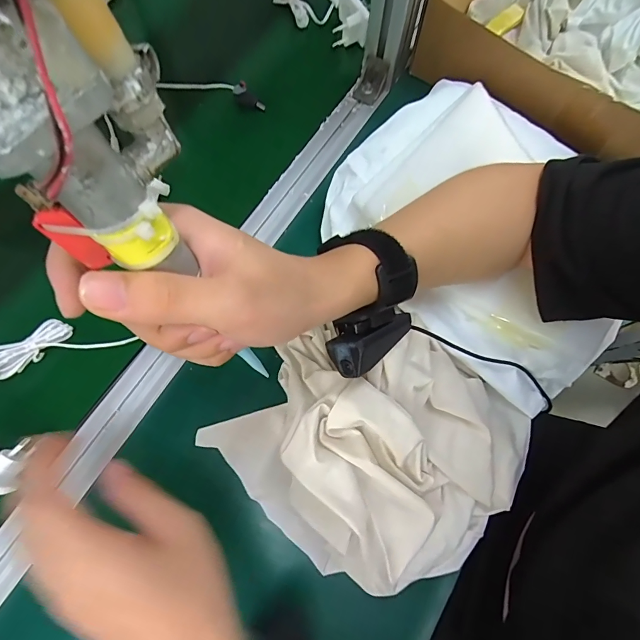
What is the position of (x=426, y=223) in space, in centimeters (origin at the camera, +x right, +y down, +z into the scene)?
(7.5, -6.7, 27.0)

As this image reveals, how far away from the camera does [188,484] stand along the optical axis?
375 millimetres

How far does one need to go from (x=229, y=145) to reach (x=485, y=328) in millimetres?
707

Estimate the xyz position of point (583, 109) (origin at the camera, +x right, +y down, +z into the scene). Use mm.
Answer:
(258, -205, 381)

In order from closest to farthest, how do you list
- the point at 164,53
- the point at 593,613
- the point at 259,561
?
the point at 593,613, the point at 259,561, the point at 164,53

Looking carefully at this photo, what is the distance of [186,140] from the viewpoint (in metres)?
0.828

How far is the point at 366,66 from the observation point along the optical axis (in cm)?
45.6

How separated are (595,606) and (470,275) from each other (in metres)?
0.237

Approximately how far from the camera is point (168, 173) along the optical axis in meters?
0.846

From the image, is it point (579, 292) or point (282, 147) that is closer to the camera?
point (579, 292)

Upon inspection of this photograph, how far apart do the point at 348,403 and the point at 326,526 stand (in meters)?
0.106

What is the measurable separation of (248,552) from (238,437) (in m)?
0.119

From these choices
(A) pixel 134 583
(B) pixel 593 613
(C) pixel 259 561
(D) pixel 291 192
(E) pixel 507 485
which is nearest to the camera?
(A) pixel 134 583

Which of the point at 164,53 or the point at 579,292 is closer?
the point at 579,292

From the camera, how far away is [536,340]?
32.6cm

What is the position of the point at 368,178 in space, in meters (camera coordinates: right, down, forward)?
(0.047, -0.135, 0.371)

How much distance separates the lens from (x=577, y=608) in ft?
0.829

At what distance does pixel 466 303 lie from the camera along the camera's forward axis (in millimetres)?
357

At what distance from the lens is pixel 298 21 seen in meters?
0.513

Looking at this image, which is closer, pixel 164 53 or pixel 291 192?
pixel 291 192

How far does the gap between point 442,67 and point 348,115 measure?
0.368ft

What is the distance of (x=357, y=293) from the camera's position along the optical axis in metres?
0.222

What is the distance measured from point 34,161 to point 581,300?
335 mm
